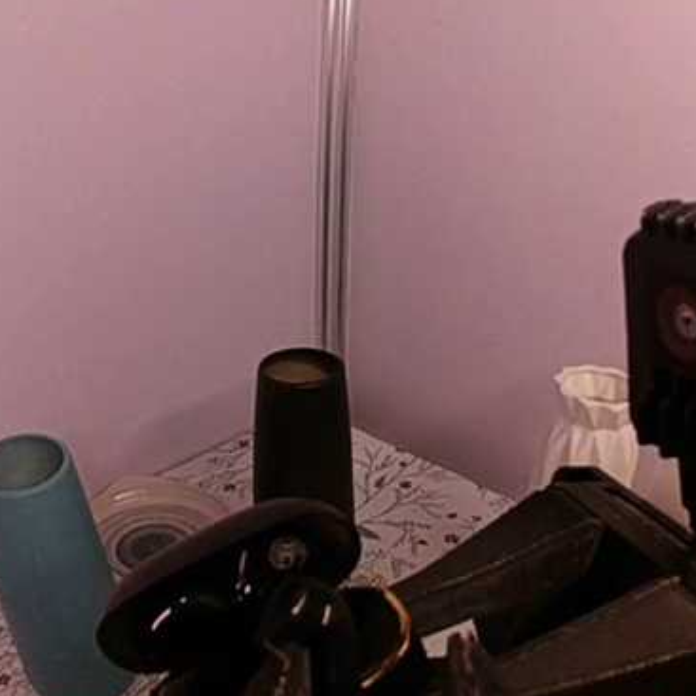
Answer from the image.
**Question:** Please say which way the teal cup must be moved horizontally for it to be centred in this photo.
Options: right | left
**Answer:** right

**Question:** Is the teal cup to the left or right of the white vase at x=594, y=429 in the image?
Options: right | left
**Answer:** left

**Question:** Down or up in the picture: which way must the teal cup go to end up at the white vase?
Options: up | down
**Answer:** up

